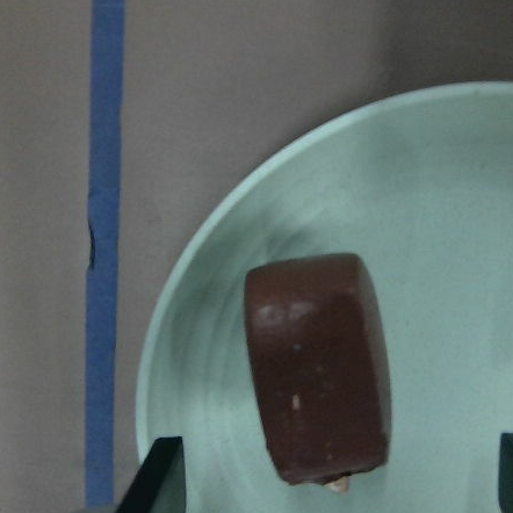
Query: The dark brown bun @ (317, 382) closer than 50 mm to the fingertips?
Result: Yes.
